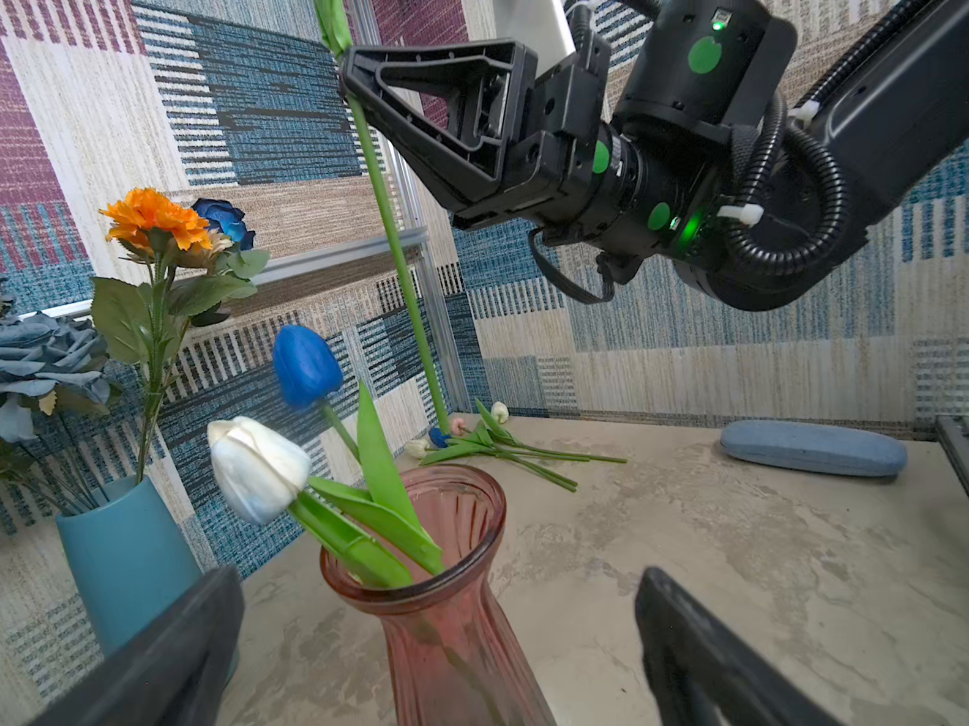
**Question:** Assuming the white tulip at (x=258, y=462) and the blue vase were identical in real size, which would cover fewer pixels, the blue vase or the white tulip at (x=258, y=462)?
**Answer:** The blue vase

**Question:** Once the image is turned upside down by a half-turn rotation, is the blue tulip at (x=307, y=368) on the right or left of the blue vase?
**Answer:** Left

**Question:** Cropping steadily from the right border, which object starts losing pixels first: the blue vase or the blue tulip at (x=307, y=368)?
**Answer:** The blue tulip

